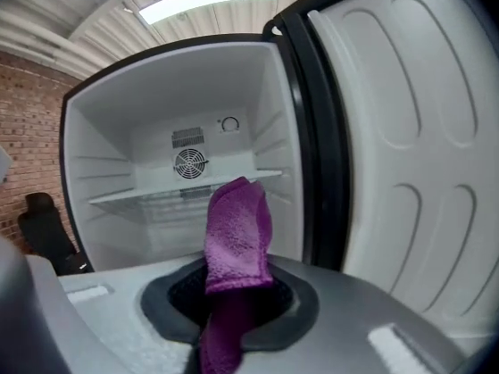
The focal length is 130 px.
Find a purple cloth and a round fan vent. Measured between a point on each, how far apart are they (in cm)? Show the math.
Purple cloth: pixel (239, 224), depth ≈ 9.3 cm
Round fan vent: pixel (189, 162), depth ≈ 33.6 cm
Gap in the image plane ≈ 14.9 cm
Depth gap = 33.6 - 9.3 = 24.3 cm
Distance = √(gap in the image plane² + depth gap²) = √(14.9² + 24.3²) = 28.5 cm
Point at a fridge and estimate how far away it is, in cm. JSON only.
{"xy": [231, 104], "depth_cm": 30.8}
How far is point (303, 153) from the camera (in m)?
0.145
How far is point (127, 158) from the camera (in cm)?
31.5
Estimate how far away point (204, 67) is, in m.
0.168
